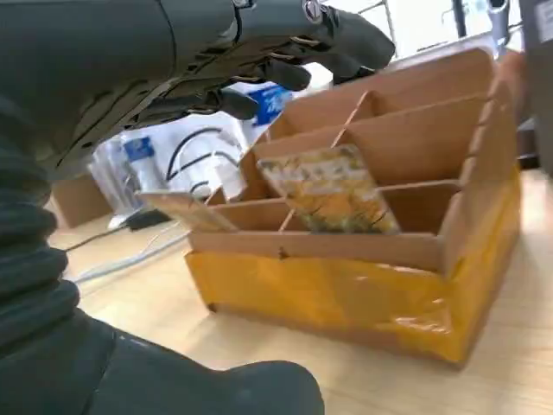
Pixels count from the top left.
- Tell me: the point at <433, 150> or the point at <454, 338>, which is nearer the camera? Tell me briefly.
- That would be the point at <454, 338>.
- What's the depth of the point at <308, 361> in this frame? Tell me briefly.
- About 207 millimetres.
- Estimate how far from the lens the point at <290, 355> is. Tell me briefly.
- 218 millimetres from the camera.
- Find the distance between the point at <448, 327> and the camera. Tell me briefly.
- It's about 160 millimetres away.
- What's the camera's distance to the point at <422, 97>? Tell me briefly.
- 263 millimetres from the camera.
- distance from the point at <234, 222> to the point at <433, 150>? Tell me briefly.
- About 144 millimetres.
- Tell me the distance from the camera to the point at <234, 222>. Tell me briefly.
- Roughly 272 millimetres from the viewpoint.
